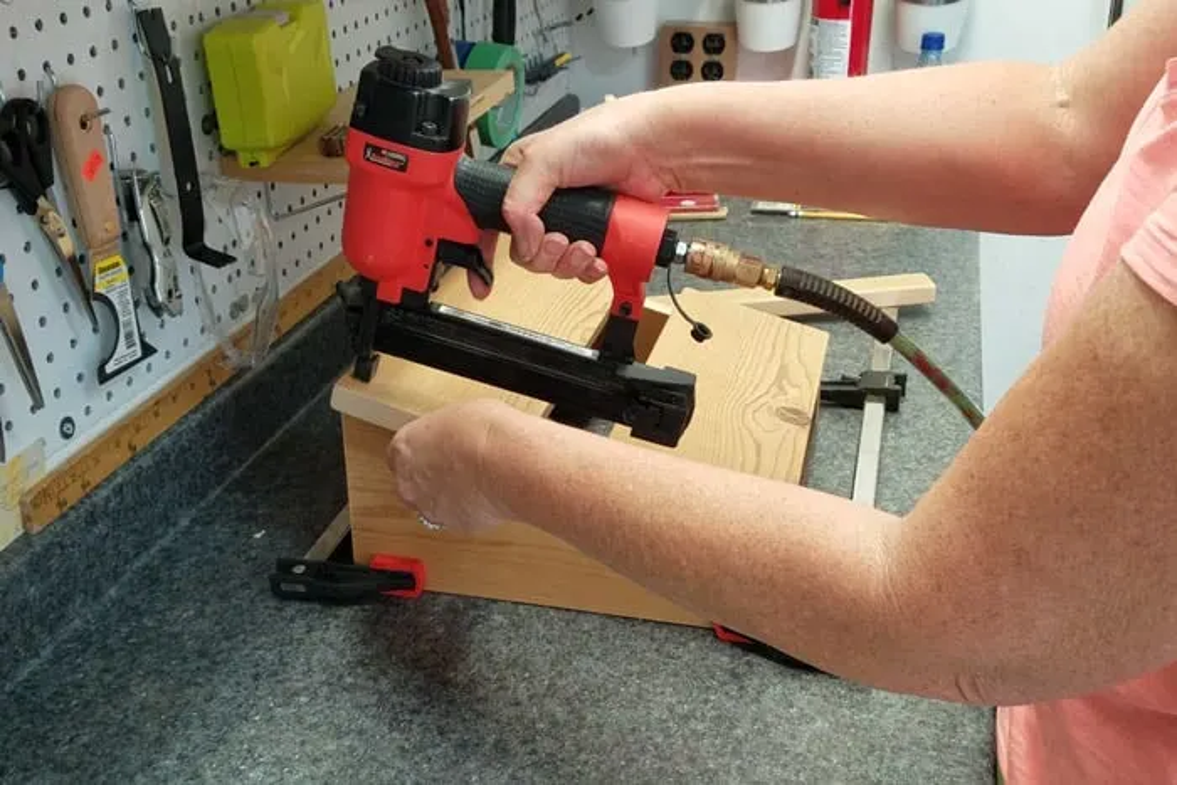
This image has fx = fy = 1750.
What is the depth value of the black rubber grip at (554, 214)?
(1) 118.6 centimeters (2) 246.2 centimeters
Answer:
1
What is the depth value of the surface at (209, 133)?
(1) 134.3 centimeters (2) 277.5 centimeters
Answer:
1
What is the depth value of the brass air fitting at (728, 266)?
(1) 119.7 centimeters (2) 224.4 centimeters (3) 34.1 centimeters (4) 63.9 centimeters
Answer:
1
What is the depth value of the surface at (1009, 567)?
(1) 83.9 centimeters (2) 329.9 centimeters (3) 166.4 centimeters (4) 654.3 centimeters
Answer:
1
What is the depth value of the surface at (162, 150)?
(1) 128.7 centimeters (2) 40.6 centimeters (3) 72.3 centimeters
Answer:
1
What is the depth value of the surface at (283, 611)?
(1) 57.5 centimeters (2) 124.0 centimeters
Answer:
2
